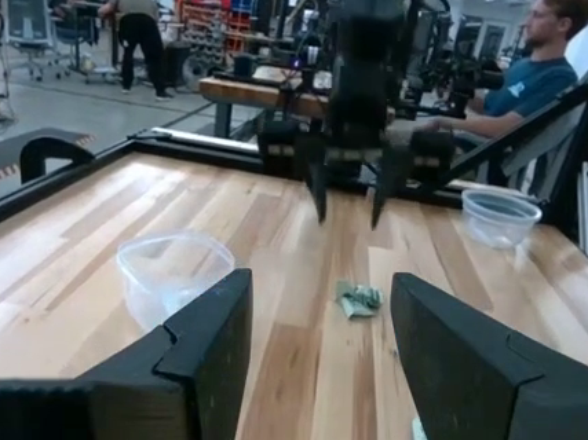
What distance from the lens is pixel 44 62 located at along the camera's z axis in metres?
4.65

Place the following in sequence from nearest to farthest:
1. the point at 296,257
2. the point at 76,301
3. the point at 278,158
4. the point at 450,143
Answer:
1. the point at 76,301
2. the point at 450,143
3. the point at 278,158
4. the point at 296,257

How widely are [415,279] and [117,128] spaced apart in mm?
3650

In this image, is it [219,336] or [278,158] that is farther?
[278,158]

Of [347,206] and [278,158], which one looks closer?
[278,158]

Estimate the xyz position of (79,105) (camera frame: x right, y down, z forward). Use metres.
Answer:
(-1.912, -1.023, 3.922)

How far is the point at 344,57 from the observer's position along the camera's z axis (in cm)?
40.9

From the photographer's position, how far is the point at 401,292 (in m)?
0.10

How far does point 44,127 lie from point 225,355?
12.287ft

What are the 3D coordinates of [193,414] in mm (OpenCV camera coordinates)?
(-14, 28, 63)

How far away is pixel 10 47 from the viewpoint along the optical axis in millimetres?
4414

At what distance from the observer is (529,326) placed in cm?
44.7

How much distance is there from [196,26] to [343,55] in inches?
155.38

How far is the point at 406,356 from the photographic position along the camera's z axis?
0.10 m

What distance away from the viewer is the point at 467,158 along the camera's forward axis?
0.73 m

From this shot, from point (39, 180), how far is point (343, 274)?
1.333 feet

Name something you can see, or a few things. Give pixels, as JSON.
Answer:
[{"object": "seated person", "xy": [547, 50]}]

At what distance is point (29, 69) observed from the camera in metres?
4.60
